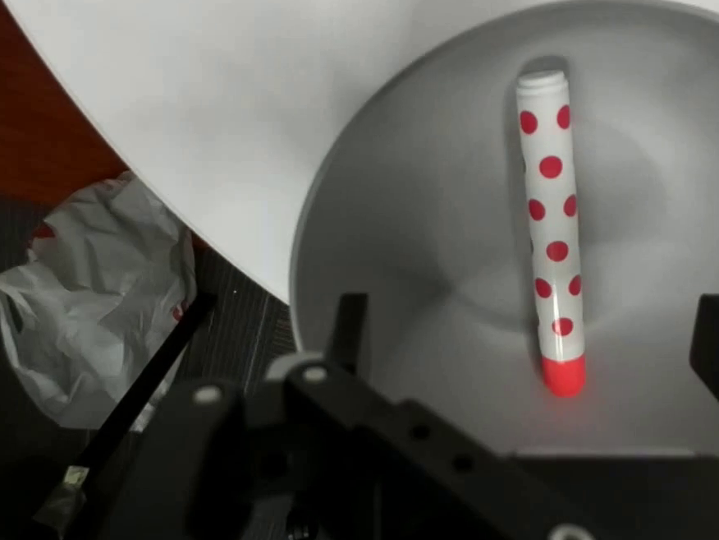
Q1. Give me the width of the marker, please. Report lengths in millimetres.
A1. Probably around 17 millimeters.

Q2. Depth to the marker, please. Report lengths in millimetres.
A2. Close to 212 millimeters.

